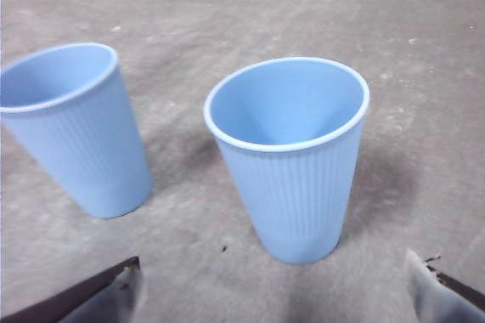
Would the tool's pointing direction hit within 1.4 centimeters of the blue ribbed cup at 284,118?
No.
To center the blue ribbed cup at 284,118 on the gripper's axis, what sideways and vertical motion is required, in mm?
Right: 4 millimeters; up: 30 millimeters.
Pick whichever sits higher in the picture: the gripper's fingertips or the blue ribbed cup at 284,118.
The blue ribbed cup at 284,118.
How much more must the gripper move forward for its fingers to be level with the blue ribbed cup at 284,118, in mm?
126 millimeters.
